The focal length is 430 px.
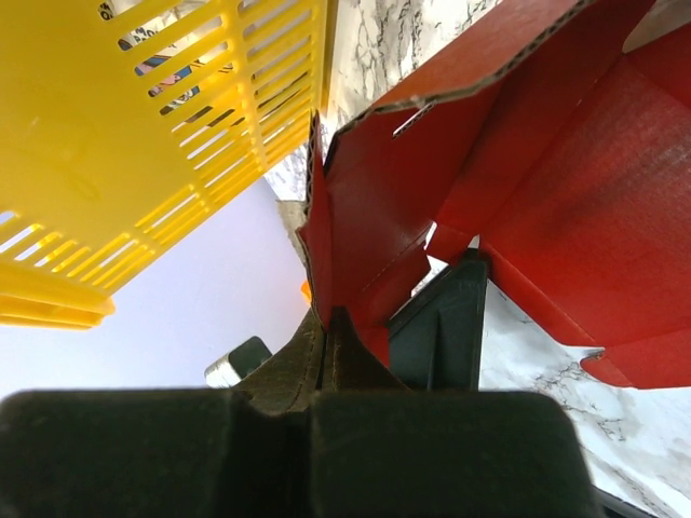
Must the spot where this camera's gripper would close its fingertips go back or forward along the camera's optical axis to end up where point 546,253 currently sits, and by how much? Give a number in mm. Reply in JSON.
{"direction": "forward", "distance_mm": 35}

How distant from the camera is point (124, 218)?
0.244m

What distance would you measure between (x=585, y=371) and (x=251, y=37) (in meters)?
0.241

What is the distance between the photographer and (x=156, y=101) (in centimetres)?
18.7

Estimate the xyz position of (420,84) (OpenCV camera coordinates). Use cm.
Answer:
(1.4, -3.5, 8.4)

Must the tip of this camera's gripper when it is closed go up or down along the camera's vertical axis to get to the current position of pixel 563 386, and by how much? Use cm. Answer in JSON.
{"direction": "down", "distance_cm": 6.0}

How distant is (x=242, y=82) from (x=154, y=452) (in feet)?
0.718

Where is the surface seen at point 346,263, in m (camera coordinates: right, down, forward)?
(-0.001, 0.001, 0.140)

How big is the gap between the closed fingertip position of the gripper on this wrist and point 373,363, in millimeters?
56

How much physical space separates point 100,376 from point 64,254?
0.595 metres

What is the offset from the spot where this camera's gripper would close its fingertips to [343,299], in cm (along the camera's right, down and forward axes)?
(0.4, -0.5, 1.4)

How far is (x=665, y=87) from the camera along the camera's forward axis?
111 mm

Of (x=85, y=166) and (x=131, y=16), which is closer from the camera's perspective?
(x=131, y=16)

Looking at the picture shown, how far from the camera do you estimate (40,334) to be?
724 mm

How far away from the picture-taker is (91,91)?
15.9 centimetres

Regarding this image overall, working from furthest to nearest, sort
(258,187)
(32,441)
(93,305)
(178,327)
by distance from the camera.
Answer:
(258,187) > (178,327) > (93,305) > (32,441)

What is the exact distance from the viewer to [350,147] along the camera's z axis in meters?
0.089

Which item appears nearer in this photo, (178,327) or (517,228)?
(517,228)

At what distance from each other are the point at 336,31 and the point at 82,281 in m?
0.220

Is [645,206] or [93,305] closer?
[645,206]

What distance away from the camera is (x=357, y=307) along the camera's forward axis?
0.181m

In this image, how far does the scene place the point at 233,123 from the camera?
24.8 cm

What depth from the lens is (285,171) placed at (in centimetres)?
59.4

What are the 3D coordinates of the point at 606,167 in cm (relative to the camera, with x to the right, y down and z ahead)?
(8.4, -3.0, 13.6)

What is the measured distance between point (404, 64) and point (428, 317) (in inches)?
5.15

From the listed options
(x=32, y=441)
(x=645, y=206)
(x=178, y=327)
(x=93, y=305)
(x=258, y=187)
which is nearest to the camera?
(x=32, y=441)

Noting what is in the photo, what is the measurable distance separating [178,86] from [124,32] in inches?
1.65
